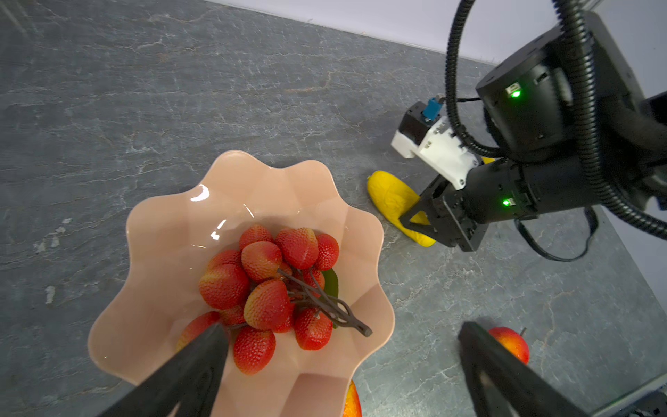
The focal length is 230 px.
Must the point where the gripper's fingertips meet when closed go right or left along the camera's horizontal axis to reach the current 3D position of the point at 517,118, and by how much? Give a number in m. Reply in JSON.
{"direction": "right", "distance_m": 0.131}

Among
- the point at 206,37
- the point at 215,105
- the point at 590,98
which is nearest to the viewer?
the point at 590,98

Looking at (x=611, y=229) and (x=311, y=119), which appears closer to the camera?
(x=311, y=119)

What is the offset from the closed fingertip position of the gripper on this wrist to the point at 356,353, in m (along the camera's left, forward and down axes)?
(-0.019, 0.132, 0.083)

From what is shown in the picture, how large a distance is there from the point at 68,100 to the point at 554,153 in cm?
52.2

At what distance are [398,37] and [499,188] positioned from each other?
510mm

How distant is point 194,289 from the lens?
0.768 ft

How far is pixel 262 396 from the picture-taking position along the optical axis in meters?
0.203

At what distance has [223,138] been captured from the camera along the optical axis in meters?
0.332

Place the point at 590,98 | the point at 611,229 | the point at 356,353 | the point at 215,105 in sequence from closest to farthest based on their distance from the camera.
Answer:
the point at 590,98, the point at 356,353, the point at 215,105, the point at 611,229

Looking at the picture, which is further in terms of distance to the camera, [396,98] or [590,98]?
[396,98]

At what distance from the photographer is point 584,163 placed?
0.161 metres

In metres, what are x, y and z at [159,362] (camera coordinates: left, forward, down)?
(0.141, 0.185, 0.117)

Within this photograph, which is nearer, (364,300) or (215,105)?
(364,300)

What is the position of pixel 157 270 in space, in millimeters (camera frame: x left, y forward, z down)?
(165, 214, 56)

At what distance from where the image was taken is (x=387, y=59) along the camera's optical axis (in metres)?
0.524

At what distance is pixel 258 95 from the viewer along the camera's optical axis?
1.252ft

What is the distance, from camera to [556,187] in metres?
0.181

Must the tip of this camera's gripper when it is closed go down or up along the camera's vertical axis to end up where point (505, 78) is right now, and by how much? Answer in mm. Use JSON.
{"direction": "up", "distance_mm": 132}

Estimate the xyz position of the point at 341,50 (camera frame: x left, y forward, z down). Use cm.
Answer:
(-0.8, 49.0, -30.1)

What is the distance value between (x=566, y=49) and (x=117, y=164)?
425 millimetres

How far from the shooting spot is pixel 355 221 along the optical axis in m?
0.278

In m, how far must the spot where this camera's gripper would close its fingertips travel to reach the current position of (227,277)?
0.138

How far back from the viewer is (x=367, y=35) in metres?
0.542

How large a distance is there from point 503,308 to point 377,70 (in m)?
0.470

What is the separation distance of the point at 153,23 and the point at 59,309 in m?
0.401

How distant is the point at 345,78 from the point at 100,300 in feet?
1.524
